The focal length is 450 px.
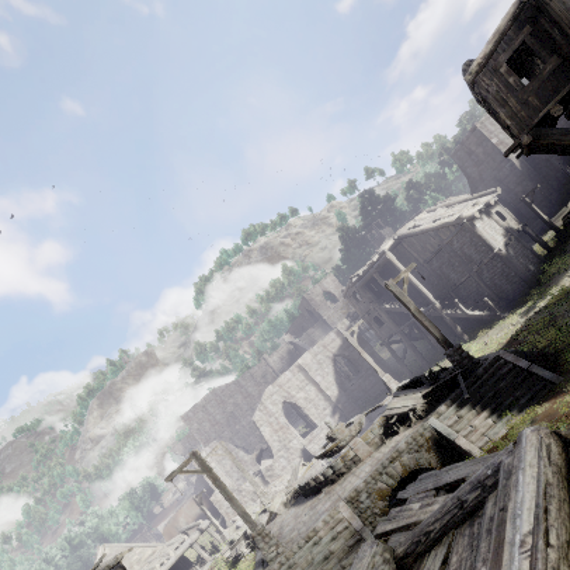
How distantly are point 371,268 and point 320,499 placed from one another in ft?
73.0

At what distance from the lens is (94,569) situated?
1622 centimetres

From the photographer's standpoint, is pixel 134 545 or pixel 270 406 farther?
pixel 270 406

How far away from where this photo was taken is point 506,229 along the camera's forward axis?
3283 centimetres

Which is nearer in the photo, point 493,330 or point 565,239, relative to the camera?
point 493,330

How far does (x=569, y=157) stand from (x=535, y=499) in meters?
47.3

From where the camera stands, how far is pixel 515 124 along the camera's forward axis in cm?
1500

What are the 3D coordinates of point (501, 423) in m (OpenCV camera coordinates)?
(7.12, 4.62, 14.43)

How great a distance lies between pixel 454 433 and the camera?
1476 cm

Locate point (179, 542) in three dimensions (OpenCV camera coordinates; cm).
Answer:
(-816, 1991, 3215)

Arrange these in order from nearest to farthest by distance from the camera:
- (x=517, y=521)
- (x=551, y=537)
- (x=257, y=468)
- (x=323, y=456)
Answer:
(x=551, y=537) < (x=517, y=521) < (x=323, y=456) < (x=257, y=468)

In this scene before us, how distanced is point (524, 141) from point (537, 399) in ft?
26.9

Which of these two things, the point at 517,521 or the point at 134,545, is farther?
the point at 134,545

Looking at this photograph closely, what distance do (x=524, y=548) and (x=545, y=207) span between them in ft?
148

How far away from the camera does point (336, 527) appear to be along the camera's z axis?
1423 cm

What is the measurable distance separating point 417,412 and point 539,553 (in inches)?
600

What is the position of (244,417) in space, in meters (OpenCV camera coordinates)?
(-5.49, 18.42, 59.51)

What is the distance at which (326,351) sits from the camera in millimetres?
42706

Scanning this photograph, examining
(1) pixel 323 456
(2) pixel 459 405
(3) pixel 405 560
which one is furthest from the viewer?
(1) pixel 323 456

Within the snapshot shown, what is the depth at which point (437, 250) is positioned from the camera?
3429 cm

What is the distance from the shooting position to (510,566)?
2465mm

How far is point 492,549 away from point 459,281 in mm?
33360

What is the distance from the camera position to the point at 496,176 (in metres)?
43.4
